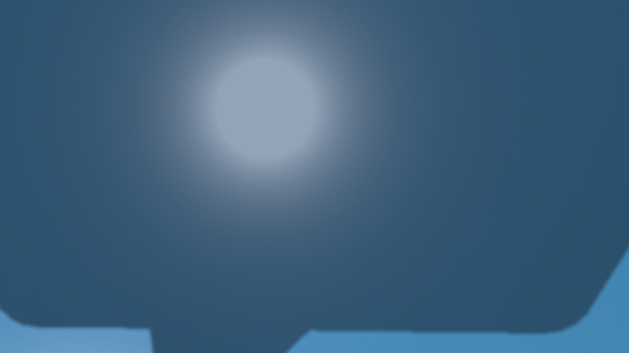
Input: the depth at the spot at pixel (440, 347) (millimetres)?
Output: 132
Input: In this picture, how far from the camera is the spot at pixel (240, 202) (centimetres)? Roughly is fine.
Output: 13
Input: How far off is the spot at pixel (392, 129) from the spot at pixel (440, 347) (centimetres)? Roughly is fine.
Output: 3
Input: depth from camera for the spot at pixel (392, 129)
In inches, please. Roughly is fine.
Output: 5
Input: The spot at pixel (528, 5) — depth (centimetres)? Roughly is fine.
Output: 13
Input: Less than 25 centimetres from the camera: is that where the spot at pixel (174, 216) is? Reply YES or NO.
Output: YES
